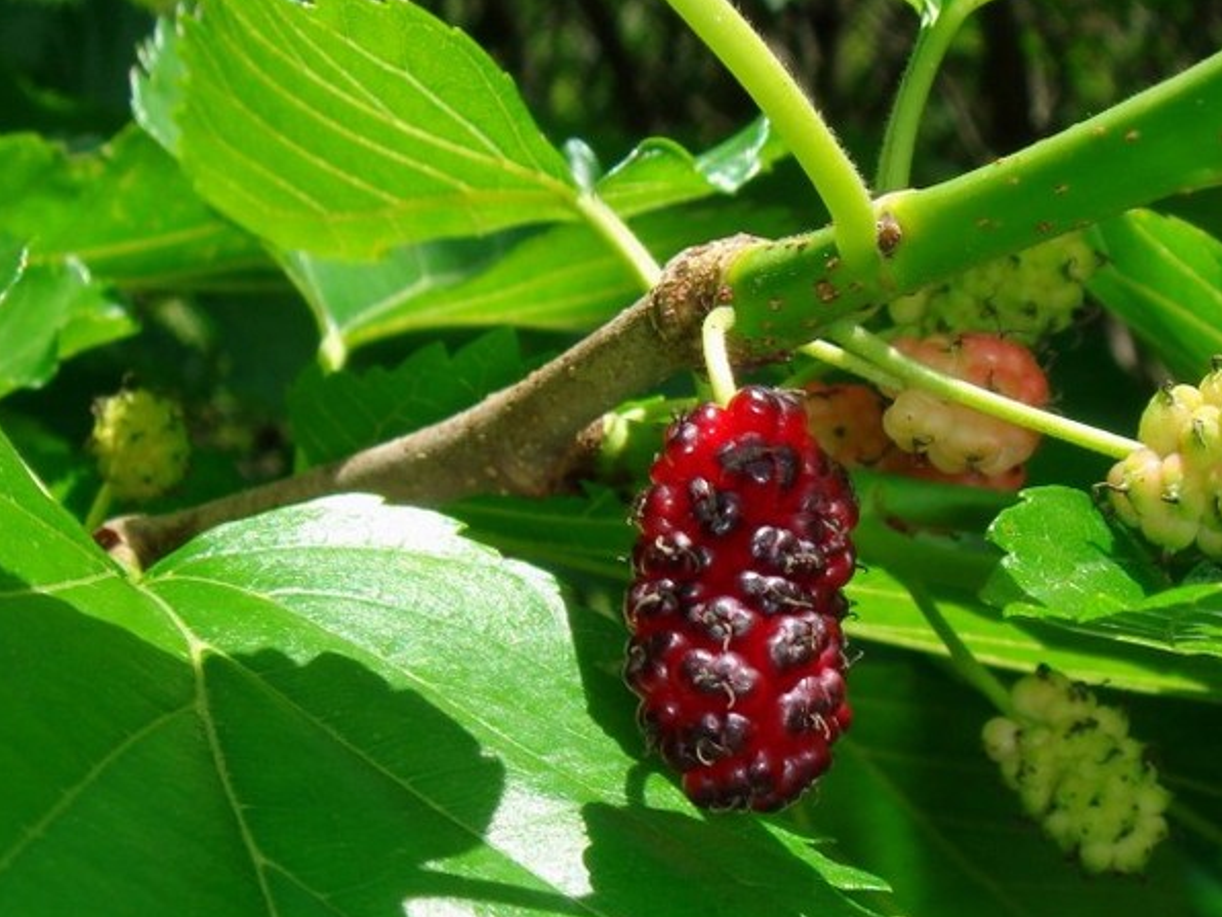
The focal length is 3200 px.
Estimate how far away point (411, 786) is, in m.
0.18
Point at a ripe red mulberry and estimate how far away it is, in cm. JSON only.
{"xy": [743, 602], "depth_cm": 18.0}
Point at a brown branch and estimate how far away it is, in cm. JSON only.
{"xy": [491, 427], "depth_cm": 20.5}
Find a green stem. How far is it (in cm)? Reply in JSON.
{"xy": [722, 42], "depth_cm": 17.8}
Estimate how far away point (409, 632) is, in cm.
19.2
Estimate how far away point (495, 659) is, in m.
0.19
